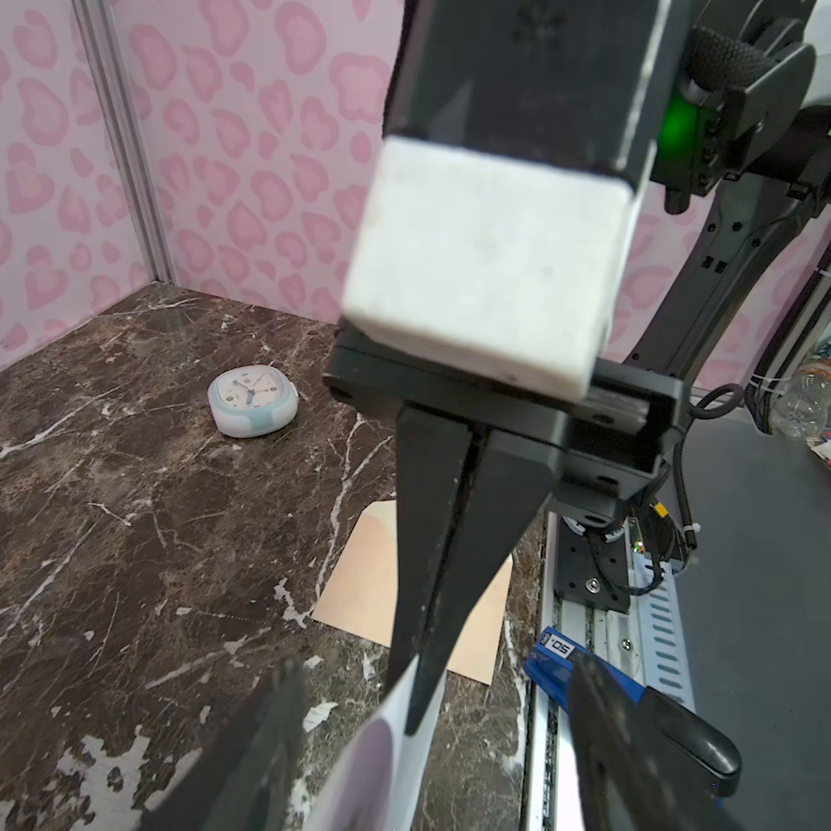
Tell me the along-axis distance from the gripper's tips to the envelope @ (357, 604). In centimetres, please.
24.0 centimetres

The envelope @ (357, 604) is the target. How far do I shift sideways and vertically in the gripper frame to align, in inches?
left by 2.5 inches; down by 9.4 inches

